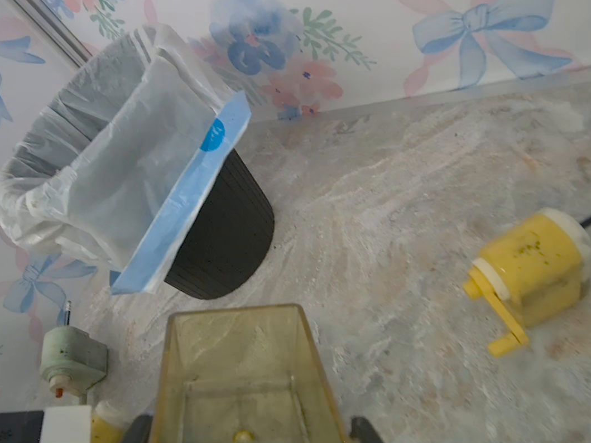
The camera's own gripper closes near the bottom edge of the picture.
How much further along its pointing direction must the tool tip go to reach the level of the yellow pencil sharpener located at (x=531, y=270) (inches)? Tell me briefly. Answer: 6.7 inches.
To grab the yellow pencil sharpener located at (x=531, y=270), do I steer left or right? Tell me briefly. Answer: Should be right.
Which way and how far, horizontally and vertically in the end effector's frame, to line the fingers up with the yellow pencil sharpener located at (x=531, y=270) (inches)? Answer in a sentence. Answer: Go 7.8 inches to the right and 2.5 inches down.
